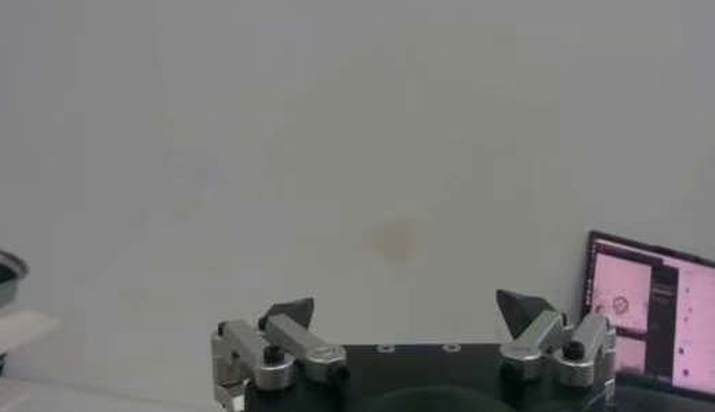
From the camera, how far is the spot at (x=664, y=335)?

736 mm

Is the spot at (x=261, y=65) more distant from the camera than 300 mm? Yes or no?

yes

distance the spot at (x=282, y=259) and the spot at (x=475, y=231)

314 mm

